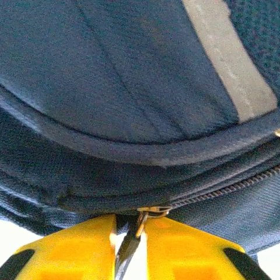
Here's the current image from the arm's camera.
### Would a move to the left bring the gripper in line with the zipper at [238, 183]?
no

